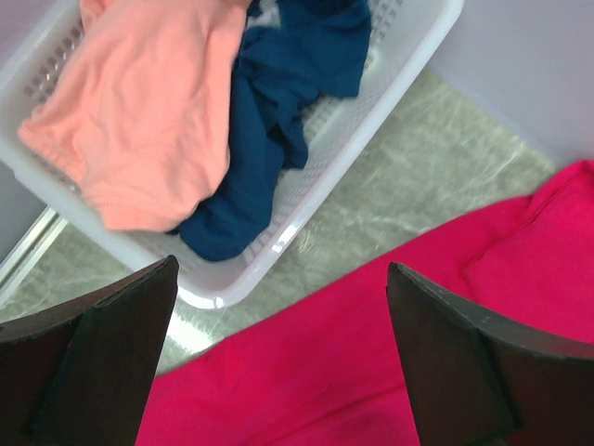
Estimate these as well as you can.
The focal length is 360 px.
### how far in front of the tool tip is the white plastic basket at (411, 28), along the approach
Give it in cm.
27.8

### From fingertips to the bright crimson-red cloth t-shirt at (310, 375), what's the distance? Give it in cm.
26.4

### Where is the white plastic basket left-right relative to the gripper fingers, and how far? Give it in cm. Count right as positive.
11.1

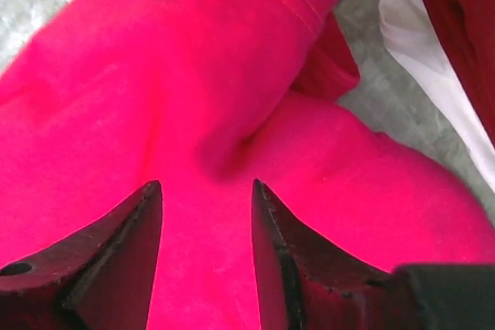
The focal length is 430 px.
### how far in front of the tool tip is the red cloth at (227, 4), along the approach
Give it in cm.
8.6

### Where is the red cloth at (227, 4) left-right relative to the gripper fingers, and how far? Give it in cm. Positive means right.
0.8

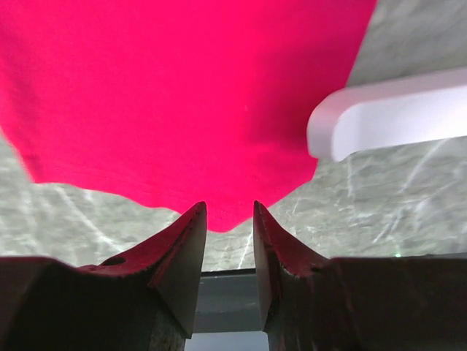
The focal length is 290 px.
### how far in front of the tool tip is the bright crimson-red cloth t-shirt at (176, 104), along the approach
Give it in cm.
5.2

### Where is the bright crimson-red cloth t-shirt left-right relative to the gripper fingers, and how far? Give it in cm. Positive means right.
-3.1

